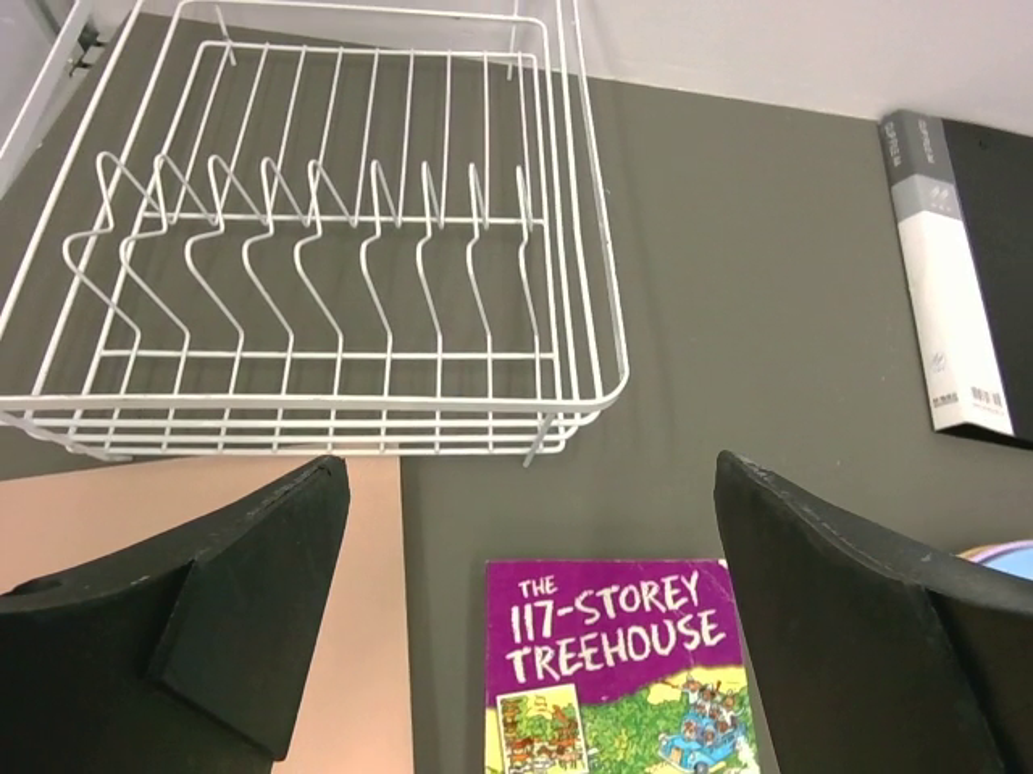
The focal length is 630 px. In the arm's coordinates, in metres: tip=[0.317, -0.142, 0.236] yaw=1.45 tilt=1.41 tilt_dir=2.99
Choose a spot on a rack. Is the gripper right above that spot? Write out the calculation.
Rack: at (342, 249)
Spot straight below the gripper: (485, 622)
Offset right in the picture ≈ -0.108 m
Offset up in the picture ≈ 0.249 m
Picture right, in the arm's axes = (cos(yaw), sin(yaw)) = (cos(1.45), sin(1.45)) = (0.121, 0.993)
Picture up, in the arm's axes = (-sin(yaw), cos(yaw)) = (-0.993, 0.121)
Move = offset right × picture right + offset up × picture up = -0.108 × (0.121, 0.993) + 0.249 × (-0.993, 0.121) = (-0.260, -0.077) m
New position = tip + move = (0.317, -0.142) + (-0.260, -0.077) = (0.057, -0.219) m
Length of the move = √((-0.260)² + (-0.077)²) = 0.271 m
Lined up (within 0.02 m)? 0.271 ≥ 0.02, so no
